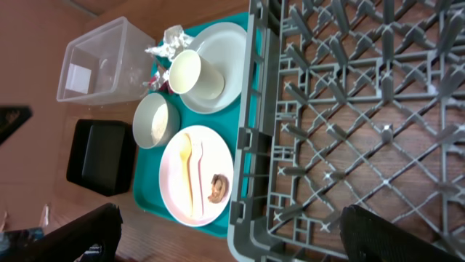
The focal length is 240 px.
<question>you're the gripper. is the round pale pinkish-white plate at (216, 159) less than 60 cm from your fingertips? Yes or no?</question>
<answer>yes</answer>
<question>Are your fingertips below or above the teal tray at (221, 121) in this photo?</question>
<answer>below</answer>
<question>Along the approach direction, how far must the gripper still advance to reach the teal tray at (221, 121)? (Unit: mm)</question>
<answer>347 mm</answer>
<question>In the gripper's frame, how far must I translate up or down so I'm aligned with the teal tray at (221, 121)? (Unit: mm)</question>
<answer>102 mm down</answer>
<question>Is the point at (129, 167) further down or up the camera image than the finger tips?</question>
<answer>up</answer>
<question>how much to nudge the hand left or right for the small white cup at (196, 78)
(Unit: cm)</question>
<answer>6 cm to the left</answer>
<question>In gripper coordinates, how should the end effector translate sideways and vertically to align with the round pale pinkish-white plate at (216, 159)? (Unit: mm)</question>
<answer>27 mm to the left and 160 mm down</answer>
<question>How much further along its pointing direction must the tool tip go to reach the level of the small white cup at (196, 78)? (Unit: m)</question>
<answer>0.32 m</answer>
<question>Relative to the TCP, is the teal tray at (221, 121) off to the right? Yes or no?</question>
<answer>no</answer>
